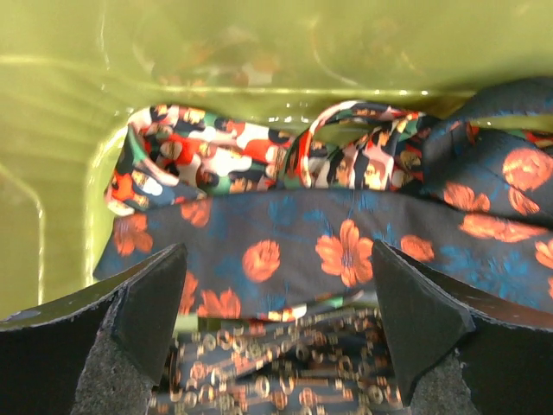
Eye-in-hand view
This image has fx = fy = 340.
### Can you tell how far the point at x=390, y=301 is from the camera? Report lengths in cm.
Looks like 12.4cm.

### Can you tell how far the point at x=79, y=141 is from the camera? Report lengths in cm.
The depth is 22.5cm.

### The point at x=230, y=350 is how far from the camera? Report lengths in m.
I'd estimate 0.209m.

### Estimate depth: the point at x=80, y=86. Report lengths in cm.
About 18.4cm from the camera.

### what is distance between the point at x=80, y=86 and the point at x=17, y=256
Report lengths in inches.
Just about 4.2in.

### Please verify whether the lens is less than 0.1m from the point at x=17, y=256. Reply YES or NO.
NO.

